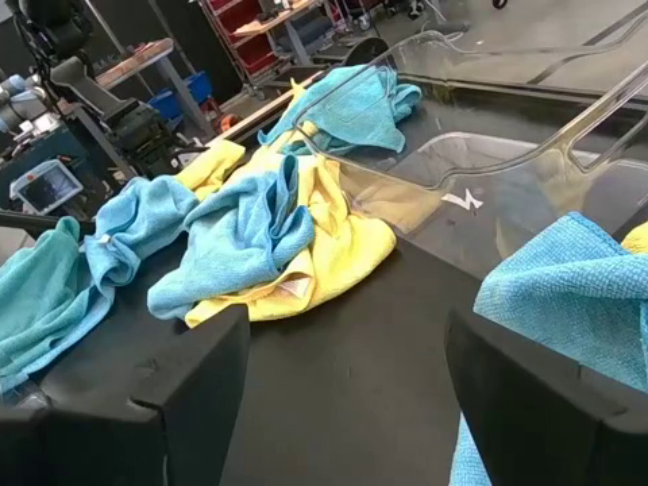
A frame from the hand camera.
[request] What's the range from the camera to the point at <246, 120>?
[reply] 80.6 centimetres
[request] What's the range from the camera to the point at <338, 374>?
[reply] 29.9 centimetres
[request] What's the range from the camera to the point at <278, 154>?
[reply] 56.4 centimetres
[request] What's the range from the camera to the point at <510, 108>?
[reply] 46.6 centimetres
[request] What's the range from the camera to the point at <70, 328>?
[reply] 50.1 centimetres
